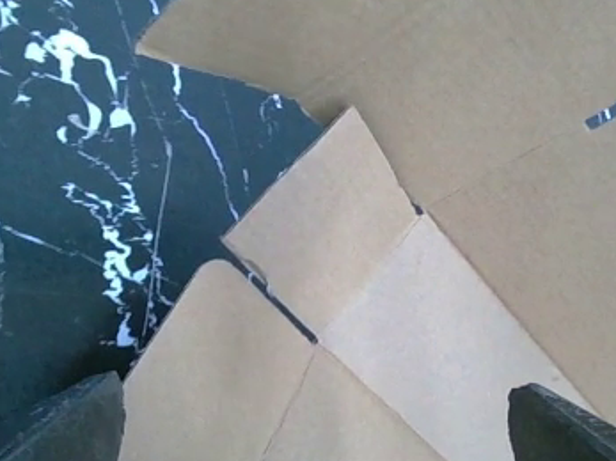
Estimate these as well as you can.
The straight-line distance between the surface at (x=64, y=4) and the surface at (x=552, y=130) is 17.5 centimetres.
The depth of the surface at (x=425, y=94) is 21.6 centimetres.
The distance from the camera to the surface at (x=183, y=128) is 26.9 centimetres.
